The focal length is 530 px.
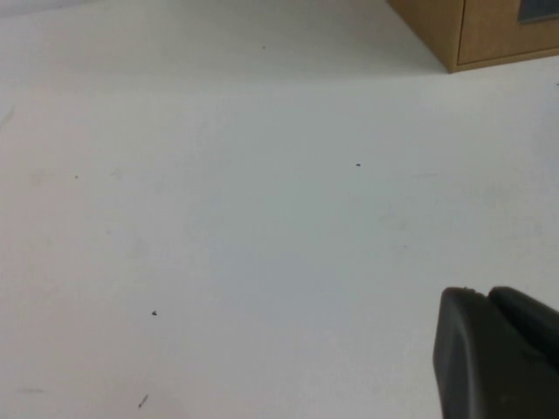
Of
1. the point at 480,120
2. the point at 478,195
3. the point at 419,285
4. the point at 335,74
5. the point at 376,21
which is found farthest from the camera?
the point at 376,21

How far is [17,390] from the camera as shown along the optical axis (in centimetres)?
21.2

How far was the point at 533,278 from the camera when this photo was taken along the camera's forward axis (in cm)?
22.6

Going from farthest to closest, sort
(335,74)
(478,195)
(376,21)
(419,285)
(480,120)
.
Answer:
1. (376,21)
2. (335,74)
3. (480,120)
4. (478,195)
5. (419,285)

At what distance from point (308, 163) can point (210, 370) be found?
0.143m

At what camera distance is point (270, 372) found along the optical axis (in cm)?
20.5

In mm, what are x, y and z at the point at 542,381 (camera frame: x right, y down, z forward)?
(38, 24, 78)

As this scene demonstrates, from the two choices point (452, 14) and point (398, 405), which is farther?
point (452, 14)

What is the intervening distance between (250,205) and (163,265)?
58 millimetres

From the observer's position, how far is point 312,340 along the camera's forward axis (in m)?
0.214

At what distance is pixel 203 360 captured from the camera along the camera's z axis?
21.3 cm

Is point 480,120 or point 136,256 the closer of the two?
point 136,256

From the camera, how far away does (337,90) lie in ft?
1.234

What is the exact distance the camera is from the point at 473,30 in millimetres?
350

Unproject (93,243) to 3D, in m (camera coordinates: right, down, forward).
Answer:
(-0.097, 0.015, 0.277)

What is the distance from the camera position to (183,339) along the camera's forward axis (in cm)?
22.2

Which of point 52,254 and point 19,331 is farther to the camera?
point 52,254

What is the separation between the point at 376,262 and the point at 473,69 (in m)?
0.199

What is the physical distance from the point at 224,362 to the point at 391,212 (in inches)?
4.50

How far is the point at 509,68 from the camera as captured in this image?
36.9cm

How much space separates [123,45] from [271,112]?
205mm

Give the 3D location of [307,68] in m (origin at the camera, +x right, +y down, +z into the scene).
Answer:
(0.020, -0.112, 0.409)

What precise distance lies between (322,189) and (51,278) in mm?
144
